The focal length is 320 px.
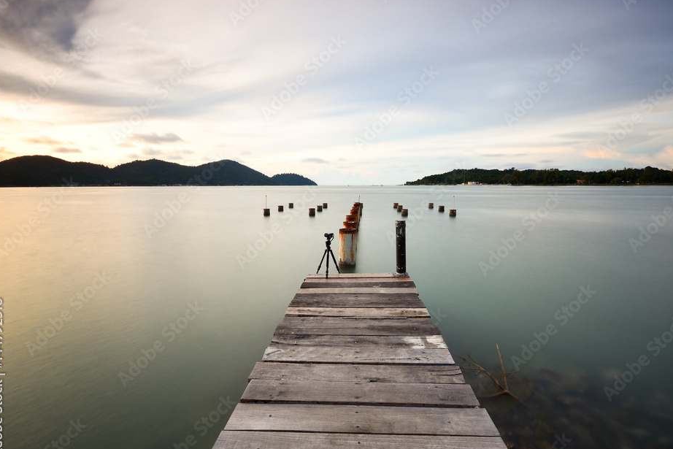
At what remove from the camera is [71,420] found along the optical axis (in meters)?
4.32

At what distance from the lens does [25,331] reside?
6.81m

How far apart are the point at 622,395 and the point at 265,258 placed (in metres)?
11.1

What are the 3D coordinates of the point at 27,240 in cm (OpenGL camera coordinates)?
(-1554, -83, -1680)

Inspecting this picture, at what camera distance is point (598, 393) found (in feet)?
15.0

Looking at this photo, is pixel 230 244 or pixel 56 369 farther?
pixel 230 244

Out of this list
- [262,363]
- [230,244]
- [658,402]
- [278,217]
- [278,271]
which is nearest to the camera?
[262,363]

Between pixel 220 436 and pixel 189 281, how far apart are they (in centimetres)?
860

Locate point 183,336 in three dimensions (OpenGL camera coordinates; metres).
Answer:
(-3.05, -2.26, -6.58)

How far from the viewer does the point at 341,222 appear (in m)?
25.7

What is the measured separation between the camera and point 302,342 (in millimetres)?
4126

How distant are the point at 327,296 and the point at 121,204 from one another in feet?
152

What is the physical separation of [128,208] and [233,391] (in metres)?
38.9

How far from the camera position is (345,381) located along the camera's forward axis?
3223mm

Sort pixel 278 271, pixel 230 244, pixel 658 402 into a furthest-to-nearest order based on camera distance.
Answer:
1. pixel 230 244
2. pixel 278 271
3. pixel 658 402

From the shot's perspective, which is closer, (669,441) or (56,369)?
(669,441)

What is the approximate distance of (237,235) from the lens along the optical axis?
1913cm

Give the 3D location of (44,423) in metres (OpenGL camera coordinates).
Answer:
(-3.75, -2.57, -4.28)

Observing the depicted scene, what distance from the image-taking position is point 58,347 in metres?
6.13

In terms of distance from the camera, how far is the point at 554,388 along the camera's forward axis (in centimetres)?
468

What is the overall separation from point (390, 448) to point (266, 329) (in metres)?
4.85

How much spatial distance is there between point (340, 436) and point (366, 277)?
4460 millimetres

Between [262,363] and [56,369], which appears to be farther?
[56,369]
